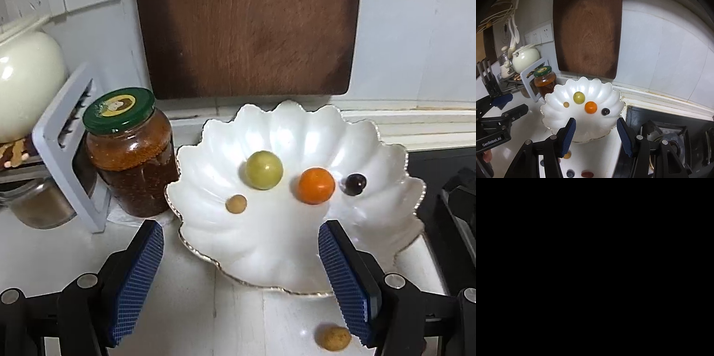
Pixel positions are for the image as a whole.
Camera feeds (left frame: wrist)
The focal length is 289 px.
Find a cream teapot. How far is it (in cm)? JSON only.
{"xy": [9, 79], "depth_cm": 22.9}
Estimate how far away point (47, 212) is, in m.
0.314
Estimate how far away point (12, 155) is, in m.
0.257
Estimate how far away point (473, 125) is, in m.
0.436
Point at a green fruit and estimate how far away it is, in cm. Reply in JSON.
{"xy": [264, 169], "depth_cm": 34.8}
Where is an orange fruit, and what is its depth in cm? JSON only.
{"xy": [316, 185], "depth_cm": 32.8}
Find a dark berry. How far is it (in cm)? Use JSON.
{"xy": [355, 184], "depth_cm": 33.9}
